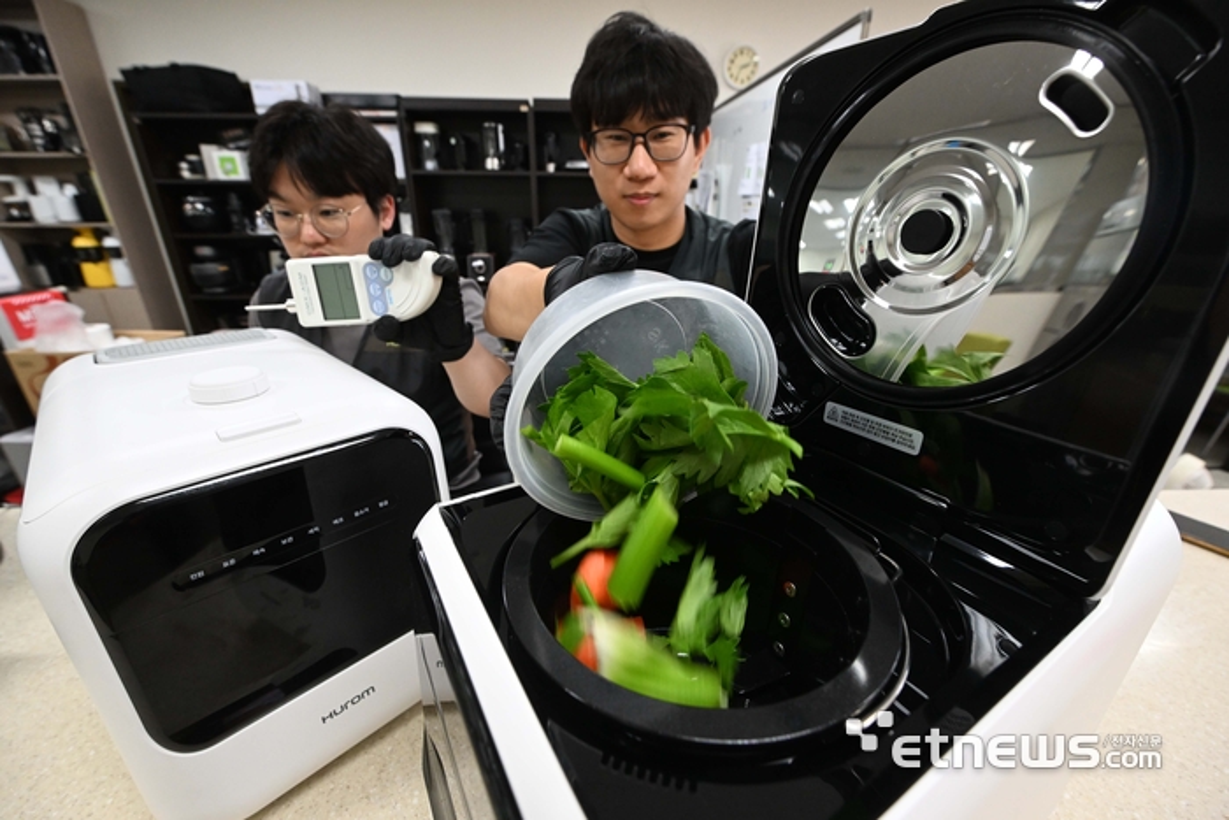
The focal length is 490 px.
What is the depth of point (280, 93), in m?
2.291
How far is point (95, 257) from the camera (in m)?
2.461
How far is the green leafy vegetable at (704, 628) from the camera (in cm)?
28.9
